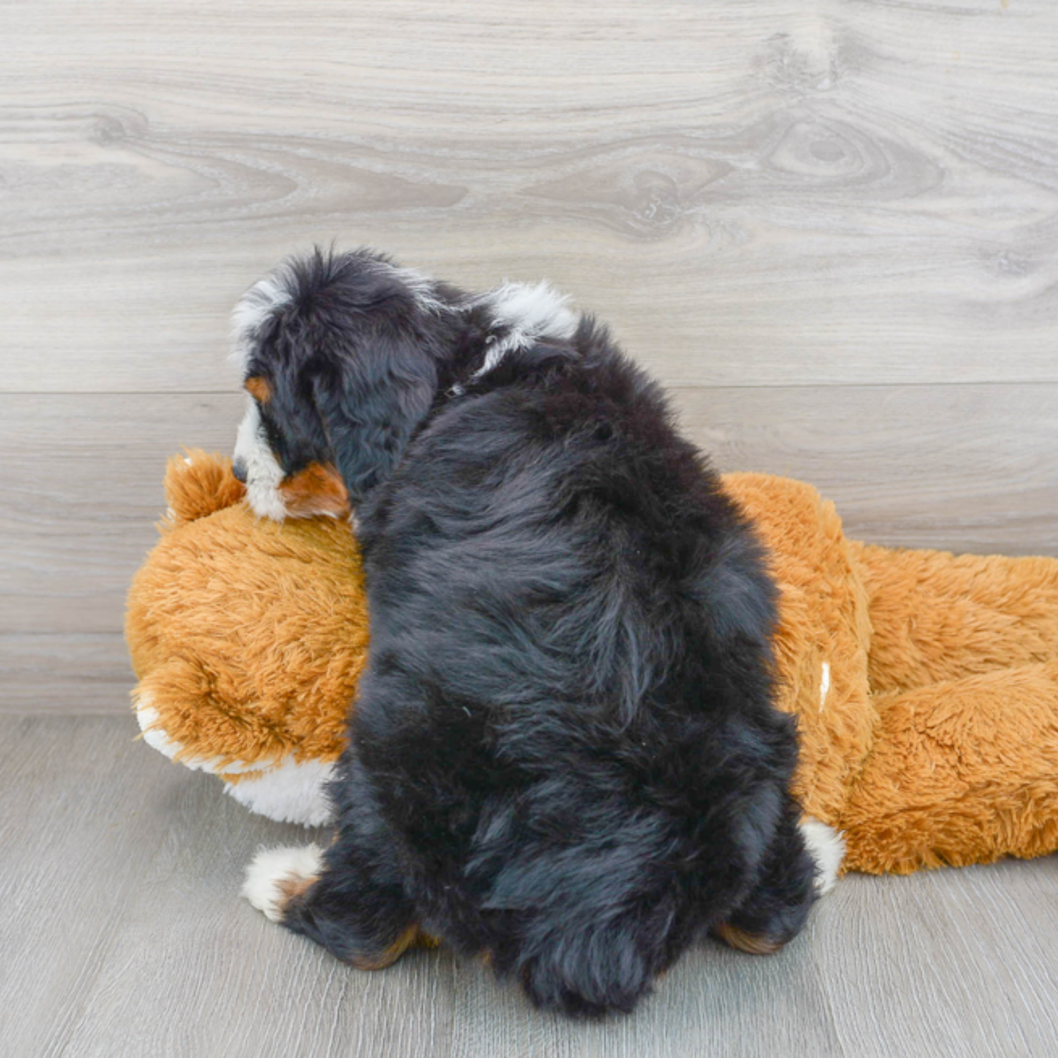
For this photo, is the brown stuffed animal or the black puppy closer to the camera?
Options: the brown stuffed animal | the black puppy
the black puppy
